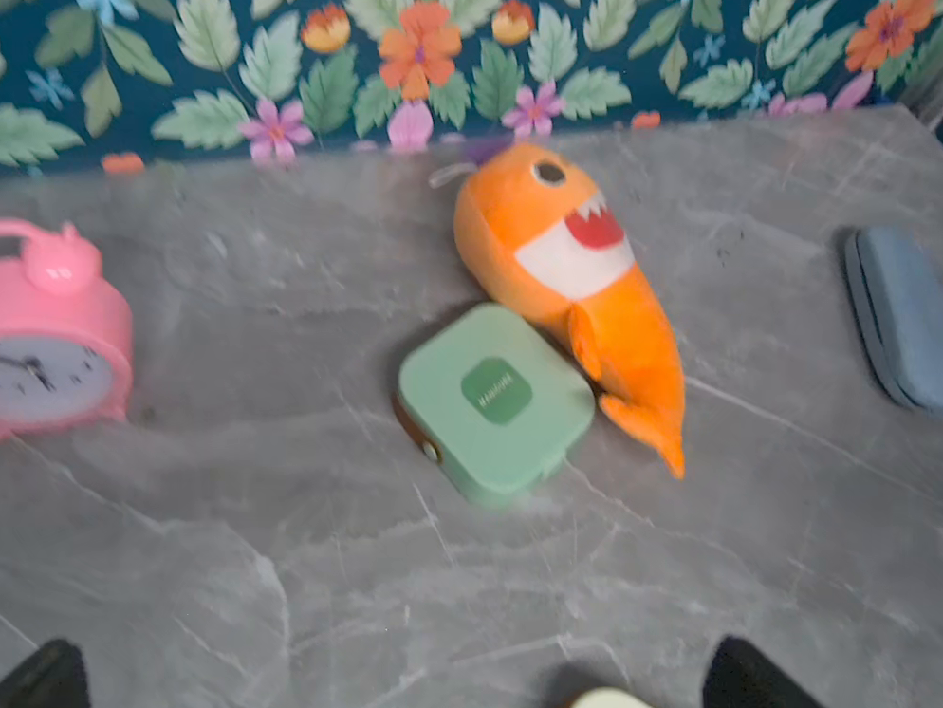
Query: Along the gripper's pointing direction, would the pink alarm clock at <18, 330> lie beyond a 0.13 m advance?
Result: yes
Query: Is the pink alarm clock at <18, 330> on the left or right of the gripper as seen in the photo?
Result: left
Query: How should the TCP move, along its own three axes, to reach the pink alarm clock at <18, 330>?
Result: 0.194 m left, 0.064 m down, 0.215 m forward
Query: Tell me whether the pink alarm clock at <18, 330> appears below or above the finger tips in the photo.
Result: above
